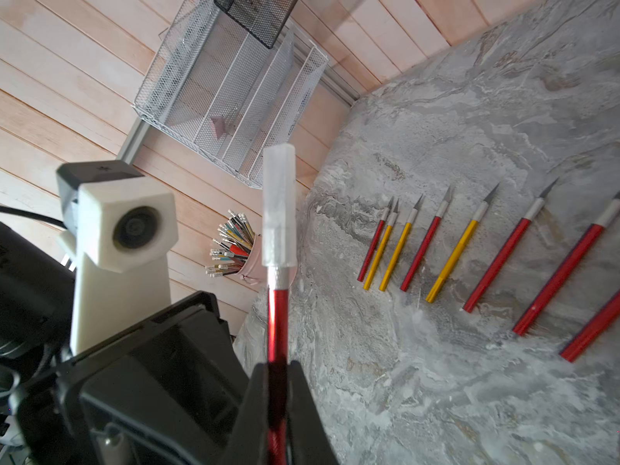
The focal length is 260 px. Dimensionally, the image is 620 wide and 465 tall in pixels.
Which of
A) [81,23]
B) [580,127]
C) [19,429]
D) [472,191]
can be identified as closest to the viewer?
[19,429]

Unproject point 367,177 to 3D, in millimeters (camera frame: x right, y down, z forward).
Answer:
(105, -99, 514)

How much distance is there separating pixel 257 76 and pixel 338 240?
409mm

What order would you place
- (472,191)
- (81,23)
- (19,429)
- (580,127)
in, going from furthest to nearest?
(81,23), (472,191), (580,127), (19,429)

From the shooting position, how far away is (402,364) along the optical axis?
30.0 centimetres

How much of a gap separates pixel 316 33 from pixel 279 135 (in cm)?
24.9

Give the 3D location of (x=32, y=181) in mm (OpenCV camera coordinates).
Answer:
(-610, -106, 498)

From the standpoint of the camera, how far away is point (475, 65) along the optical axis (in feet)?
1.34

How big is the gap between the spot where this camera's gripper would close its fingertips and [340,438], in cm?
29.1

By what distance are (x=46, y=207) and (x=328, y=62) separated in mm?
717

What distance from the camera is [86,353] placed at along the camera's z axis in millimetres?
105

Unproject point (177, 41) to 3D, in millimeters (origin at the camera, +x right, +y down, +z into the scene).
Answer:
(-284, -382, 519)

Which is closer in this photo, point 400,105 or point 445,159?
point 445,159

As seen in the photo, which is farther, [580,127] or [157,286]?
[580,127]

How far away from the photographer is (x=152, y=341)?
0.364 ft

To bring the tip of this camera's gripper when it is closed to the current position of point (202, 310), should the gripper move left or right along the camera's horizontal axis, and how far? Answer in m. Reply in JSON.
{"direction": "left", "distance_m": 0.049}

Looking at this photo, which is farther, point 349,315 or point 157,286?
point 349,315

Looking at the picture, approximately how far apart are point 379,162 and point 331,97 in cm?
32.1

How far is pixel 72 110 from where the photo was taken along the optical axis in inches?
19.96

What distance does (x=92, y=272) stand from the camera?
0.336 ft

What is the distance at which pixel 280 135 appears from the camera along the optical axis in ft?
2.03

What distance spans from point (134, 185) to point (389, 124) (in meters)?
0.52

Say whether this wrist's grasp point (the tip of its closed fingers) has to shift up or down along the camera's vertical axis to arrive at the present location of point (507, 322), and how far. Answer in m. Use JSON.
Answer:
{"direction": "down", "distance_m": 0.022}

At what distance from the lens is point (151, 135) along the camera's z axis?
1.904 ft

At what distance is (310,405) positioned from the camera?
2.88 inches

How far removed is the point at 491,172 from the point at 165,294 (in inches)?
13.60

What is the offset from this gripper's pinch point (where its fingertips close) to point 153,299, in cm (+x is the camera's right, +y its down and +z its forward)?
(-7.4, -1.6, 3.7)
